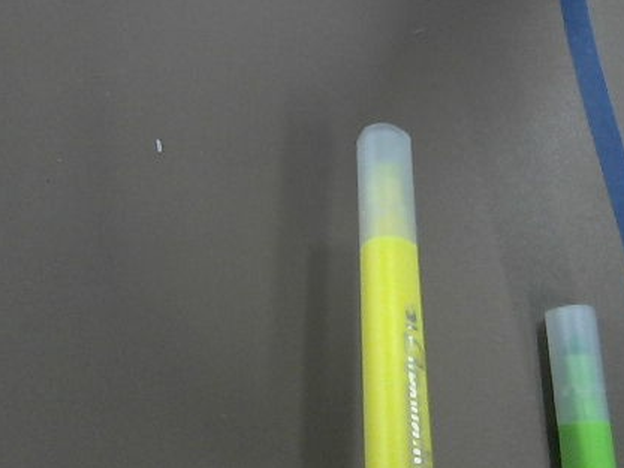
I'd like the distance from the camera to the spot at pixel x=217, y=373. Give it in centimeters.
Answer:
about 22.9cm
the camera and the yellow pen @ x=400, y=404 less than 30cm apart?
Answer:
yes
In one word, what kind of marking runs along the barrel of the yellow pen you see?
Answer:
Lettering
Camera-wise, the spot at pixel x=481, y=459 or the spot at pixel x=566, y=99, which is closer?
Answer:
the spot at pixel x=481, y=459
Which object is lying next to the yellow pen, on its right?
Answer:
A green marker with a translucent cap is to the right of the yellow pen.
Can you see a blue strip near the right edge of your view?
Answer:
Yes, there is one.
